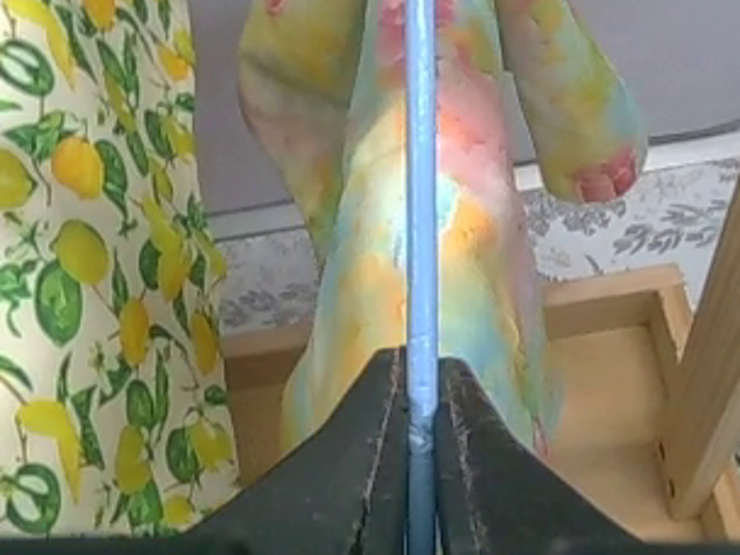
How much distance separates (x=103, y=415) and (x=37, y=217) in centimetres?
6.0

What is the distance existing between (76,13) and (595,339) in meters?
0.385

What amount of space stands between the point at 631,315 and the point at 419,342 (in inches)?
19.43

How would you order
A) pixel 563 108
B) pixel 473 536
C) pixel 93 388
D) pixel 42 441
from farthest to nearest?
pixel 563 108, pixel 93 388, pixel 42 441, pixel 473 536

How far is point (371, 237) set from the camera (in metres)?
0.197

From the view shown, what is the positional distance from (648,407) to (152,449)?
35.5 cm

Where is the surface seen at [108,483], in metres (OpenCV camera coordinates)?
(-0.075, 0.059, 0.281)

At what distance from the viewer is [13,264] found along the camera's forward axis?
0.269m

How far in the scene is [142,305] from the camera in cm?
32.0

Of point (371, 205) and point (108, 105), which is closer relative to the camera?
point (371, 205)

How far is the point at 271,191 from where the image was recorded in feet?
2.293

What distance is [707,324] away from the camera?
16.00 inches

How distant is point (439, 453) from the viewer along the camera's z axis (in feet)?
0.368

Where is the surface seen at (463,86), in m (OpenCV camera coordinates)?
(0.022, -0.044, 0.221)

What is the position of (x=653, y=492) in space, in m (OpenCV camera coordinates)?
(0.166, 0.126, 0.550)

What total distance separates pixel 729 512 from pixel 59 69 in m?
0.391

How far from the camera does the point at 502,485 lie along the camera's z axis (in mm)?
92

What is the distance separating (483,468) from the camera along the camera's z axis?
97 mm

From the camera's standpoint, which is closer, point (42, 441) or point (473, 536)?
point (473, 536)

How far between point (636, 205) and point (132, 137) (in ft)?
1.334

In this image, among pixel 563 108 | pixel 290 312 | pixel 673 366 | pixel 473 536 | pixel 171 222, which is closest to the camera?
pixel 473 536

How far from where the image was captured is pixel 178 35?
41.3cm

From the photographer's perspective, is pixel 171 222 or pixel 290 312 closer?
pixel 171 222
